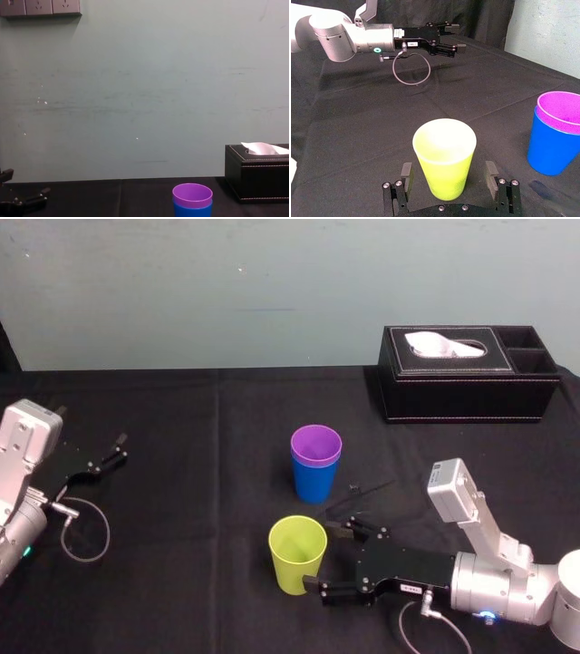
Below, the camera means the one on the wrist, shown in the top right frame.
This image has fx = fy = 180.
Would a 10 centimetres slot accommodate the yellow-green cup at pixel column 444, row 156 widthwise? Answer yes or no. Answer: Yes
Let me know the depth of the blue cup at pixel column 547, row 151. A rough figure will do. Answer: Its depth is about 20 centimetres.
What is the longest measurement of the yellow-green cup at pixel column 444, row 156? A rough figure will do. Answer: About 9 centimetres.
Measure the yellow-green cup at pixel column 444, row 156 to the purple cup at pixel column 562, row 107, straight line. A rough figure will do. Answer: roughly 16 centimetres
